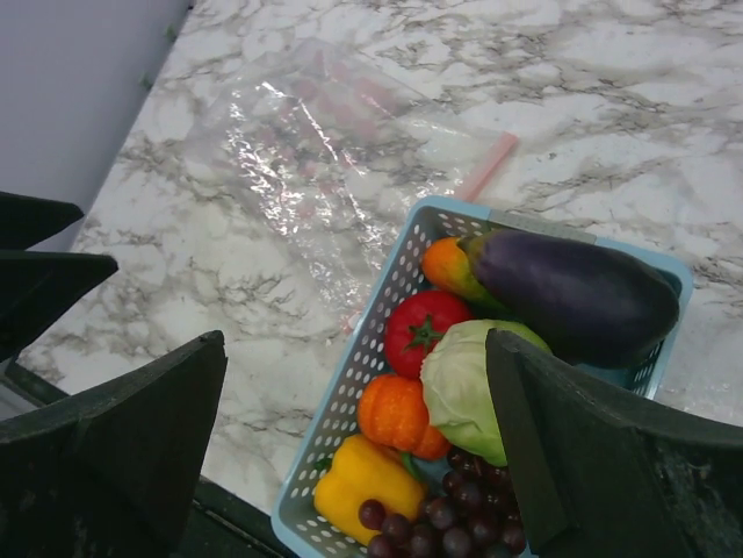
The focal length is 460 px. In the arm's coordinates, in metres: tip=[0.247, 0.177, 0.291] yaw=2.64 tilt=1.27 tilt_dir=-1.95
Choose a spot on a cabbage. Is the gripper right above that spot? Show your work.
Cabbage: pixel (453, 372)
Spot straight below the gripper: (457, 396)
Error right in the image: about -0.001 m
Error up in the image: about 0.015 m
Image right, in the arm's axes = (cos(yaw), sin(yaw)) = (cos(2.64), sin(2.64)) = (-0.877, 0.481)
Image up, in the arm's axes = (-sin(yaw), cos(yaw)) = (-0.481, -0.877)
Move = error right * image right + error up * image up = -0.001 * (-0.877, 0.481) + 0.015 * (-0.481, -0.877) = (-0.006, -0.014) m
New position = tip + move = (0.247, 0.177) + (-0.006, -0.014) = (0.241, 0.163) m
Length of the move = sqrt((-0.006)^2 + (-0.014)^2) = 0.015 m
Lined up (within 0.02 m)? 0.015 < 0.02, so yes
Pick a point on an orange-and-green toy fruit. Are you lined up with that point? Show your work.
Orange-and-green toy fruit: pixel (445, 264)
Spot straight below the gripper: (457, 396)
Error right in the image: about -0.016 m
Error up in the image: about 0.116 m
Image right, in the arm's axes = (cos(yaw), sin(yaw)) = (cos(2.64), sin(2.64)) = (-0.877, 0.481)
Image up, in the arm's axes = (-sin(yaw), cos(yaw)) = (-0.481, -0.877)
Move = error right * image right + error up * image up = -0.016 * (-0.877, 0.481) + 0.116 * (-0.481, -0.877) = (-0.042, -0.109) m
New position = tip + move = (0.247, 0.177) + (-0.042, -0.109) = (0.205, 0.068) m
Length of the move = sqrt((-0.042)^2 + (-0.109)^2) = 0.117 m
Lined up (within 0.02 m)? 0.117 >= 0.02, so no
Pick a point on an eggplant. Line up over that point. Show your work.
Eggplant: pixel (594, 301)
Spot straight below the gripper: (457, 396)
Error right in the image: about 0.087 m
Error up in the image: about 0.052 m
Image right, in the arm's axes = (cos(yaw), sin(yaw)) = (cos(2.64), sin(2.64)) = (-0.877, 0.481)
Image up, in the arm's axes = (-sin(yaw), cos(yaw)) = (-0.481, -0.877)
Move = error right * image right + error up * image up = 0.087 * (-0.877, 0.481) + 0.052 * (-0.481, -0.877) = (-0.101, -0.004) m
New position = tip + move = (0.247, 0.177) + (-0.101, -0.004) = (0.146, 0.173) m
Length of the move = sqrt((-0.101)^2 + (-0.004)^2) = 0.101 m
Lined up already (within 0.02 m)? 0.101 >= 0.02, so no
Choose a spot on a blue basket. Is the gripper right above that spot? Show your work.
Blue basket: pixel (305, 531)
Spot straight below the gripper: (457, 396)
Error right in the image: about -0.136 m
Error up in the image: about -0.086 m
Image right, in the arm's axes = (cos(yaw), sin(yaw)) = (cos(2.64), sin(2.64)) = (-0.877, 0.481)
Image up, in the arm's axes = (-sin(yaw), cos(yaw)) = (-0.481, -0.877)
Move = error right * image right + error up * image up = -0.136 * (-0.877, 0.481) + (-0.086) * (-0.481, -0.877) = (0.161, 0.010) m
New position = tip + move = (0.247, 0.177) + (0.161, 0.010) = (0.408, 0.187) m
Length of the move = sqrt(0.161^2 + 0.010^2) = 0.161 m
Lined up (within 0.02 m)? 0.161 >= 0.02, so no
